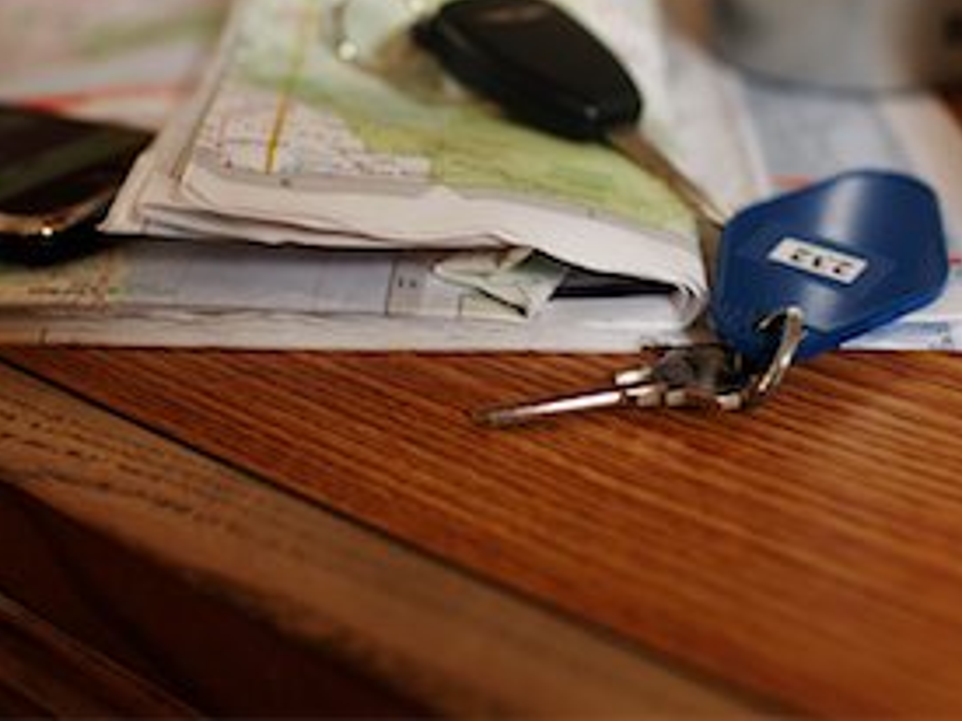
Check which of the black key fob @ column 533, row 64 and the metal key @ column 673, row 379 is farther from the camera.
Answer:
The black key fob.
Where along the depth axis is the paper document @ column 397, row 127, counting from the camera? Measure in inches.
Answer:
Approximately 21.4 in.
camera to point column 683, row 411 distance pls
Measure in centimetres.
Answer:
Approximately 48.3 cm.
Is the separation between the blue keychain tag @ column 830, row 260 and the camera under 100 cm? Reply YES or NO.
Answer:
YES.
